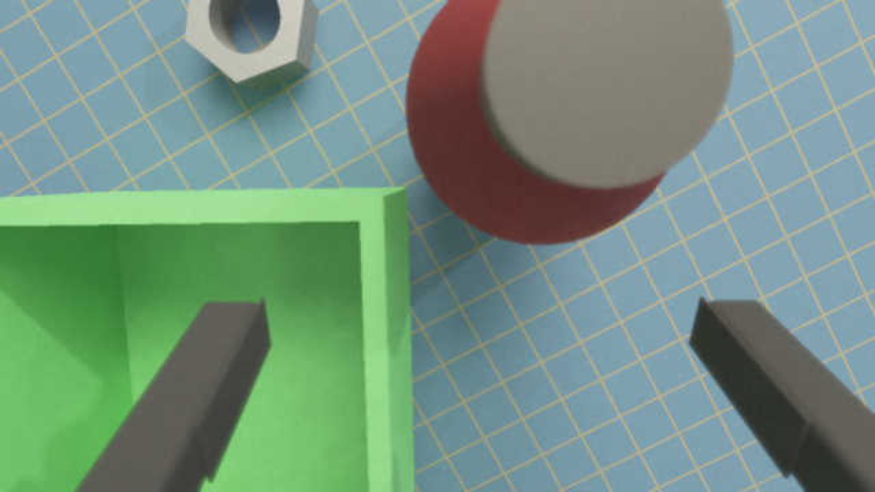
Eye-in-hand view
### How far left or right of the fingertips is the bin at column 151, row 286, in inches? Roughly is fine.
Left 5 inches.

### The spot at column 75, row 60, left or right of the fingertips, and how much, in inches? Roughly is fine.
Left 6 inches.

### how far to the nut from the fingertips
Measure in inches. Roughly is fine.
5 inches.

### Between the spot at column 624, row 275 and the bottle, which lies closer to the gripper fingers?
The bottle.

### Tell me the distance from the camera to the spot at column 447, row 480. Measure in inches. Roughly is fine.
9 inches.

